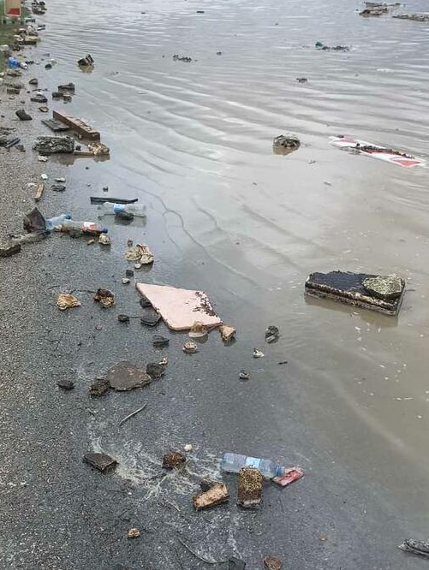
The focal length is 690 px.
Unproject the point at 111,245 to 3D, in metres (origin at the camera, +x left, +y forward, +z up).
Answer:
(0.91, 6.23, 0.35)

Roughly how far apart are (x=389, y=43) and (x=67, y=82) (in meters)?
9.11

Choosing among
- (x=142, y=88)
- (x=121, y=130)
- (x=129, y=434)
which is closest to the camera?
(x=129, y=434)

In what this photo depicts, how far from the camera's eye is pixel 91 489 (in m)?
3.34

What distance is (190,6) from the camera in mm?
25802

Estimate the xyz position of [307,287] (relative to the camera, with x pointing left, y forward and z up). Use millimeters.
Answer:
(-741, 5409, -28)

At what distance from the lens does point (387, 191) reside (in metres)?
7.48

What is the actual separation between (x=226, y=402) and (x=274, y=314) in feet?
3.98

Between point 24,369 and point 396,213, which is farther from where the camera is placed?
point 396,213

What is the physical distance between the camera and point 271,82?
13235mm

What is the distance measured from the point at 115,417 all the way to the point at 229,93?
9403 millimetres

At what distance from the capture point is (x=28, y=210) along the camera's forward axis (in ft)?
22.8

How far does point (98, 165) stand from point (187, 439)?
5.41 meters

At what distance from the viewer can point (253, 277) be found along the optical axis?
5689mm

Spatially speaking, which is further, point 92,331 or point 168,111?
point 168,111

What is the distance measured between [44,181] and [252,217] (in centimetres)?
245

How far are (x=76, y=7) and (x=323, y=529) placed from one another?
79.8 ft

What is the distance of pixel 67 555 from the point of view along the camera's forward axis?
296cm

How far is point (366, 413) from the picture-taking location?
3972 mm

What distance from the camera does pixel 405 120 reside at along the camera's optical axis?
1049 centimetres

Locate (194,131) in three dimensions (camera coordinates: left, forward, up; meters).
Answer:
(0.27, 10.01, 2.19)

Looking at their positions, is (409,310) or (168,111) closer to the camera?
(409,310)

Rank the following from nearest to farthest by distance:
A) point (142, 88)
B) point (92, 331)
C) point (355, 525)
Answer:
point (355, 525)
point (92, 331)
point (142, 88)
